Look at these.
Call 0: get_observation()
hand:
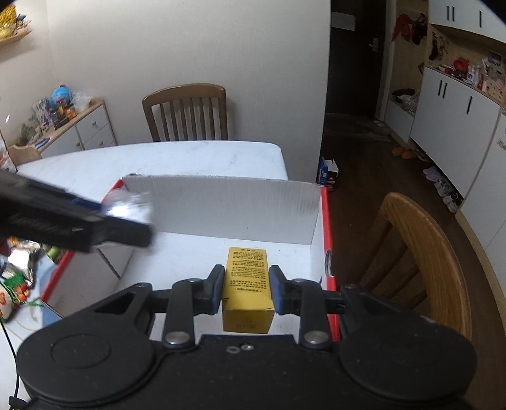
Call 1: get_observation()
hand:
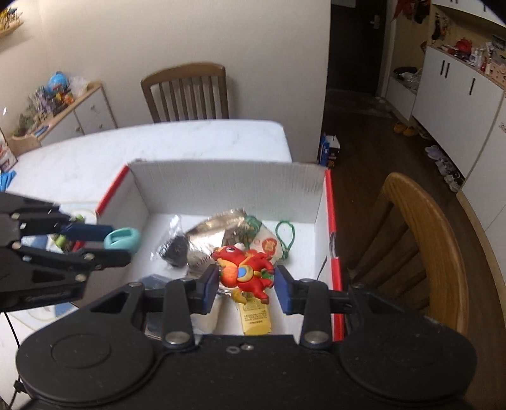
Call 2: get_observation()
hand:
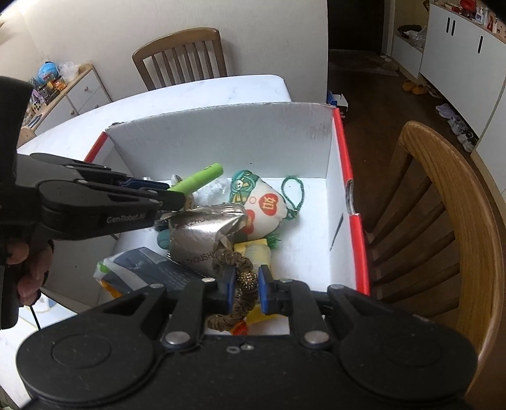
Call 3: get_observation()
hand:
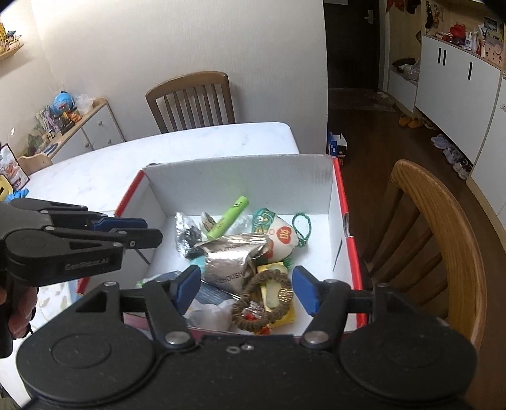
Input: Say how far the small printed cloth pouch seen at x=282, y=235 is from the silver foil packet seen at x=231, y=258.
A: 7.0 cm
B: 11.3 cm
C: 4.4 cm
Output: A
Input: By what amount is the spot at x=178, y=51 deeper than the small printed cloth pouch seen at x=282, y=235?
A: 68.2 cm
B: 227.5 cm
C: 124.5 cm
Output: A
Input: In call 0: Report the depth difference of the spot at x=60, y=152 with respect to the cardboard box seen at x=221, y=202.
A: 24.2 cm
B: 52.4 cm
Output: B
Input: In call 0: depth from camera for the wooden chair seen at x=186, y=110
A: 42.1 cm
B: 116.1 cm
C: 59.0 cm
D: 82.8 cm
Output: B
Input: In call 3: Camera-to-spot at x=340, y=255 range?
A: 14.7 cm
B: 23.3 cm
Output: B
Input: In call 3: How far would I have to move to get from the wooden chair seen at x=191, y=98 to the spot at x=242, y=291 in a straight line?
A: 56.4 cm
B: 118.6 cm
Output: B
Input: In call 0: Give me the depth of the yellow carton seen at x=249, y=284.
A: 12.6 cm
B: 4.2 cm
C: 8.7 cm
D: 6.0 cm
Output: A
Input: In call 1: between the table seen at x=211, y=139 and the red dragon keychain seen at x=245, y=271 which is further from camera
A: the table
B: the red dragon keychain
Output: A
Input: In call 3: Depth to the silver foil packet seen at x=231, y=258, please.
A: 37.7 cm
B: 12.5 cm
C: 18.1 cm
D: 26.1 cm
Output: D
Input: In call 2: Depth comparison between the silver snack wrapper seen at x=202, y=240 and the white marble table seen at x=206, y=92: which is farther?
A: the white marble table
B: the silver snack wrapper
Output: A
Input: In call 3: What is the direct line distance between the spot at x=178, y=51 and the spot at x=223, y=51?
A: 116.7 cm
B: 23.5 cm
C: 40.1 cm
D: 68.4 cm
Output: B
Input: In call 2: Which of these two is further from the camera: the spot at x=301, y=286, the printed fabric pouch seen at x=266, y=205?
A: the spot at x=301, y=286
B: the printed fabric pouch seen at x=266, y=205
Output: B
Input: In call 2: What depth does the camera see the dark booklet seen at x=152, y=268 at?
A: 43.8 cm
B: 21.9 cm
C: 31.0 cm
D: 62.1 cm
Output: B
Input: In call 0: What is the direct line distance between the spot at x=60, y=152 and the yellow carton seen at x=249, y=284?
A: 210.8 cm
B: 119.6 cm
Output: B
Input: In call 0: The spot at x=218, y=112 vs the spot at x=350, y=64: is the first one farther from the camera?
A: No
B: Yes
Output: A
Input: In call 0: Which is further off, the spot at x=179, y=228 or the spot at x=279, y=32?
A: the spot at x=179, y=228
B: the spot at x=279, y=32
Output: B
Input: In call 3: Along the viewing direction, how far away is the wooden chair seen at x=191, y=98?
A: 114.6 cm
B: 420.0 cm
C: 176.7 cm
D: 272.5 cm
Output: A
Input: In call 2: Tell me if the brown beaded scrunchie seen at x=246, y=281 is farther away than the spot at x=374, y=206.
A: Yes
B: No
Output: B
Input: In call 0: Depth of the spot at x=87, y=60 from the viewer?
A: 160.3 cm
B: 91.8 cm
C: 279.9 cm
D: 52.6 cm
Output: B
